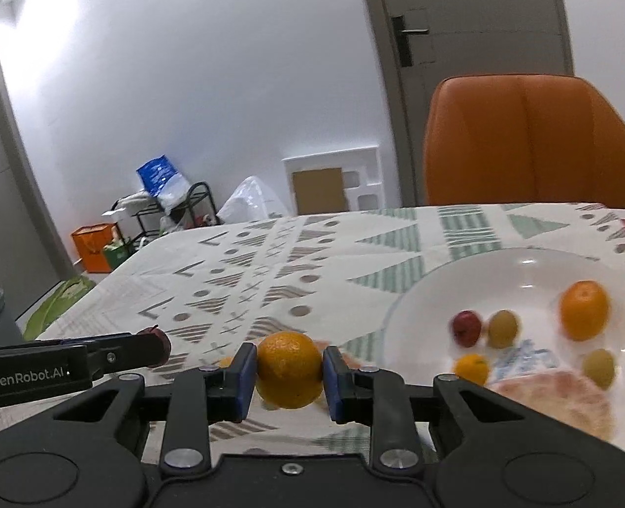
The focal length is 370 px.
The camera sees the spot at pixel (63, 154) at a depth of 210cm.
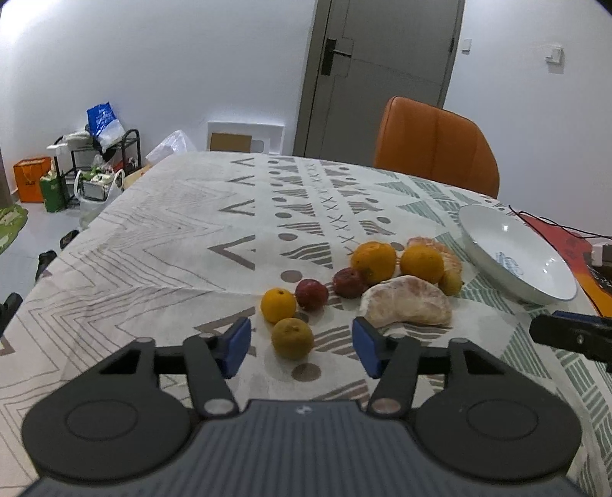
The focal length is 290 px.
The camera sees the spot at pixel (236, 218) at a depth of 30cm.
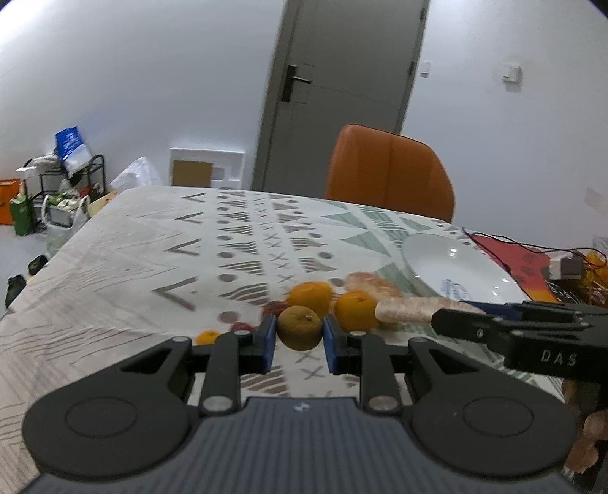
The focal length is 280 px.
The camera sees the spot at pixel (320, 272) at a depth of 32cm.
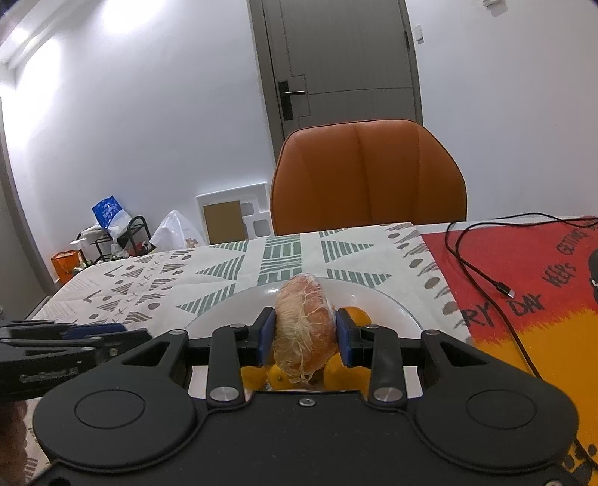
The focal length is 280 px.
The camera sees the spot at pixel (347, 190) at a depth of 66cm.
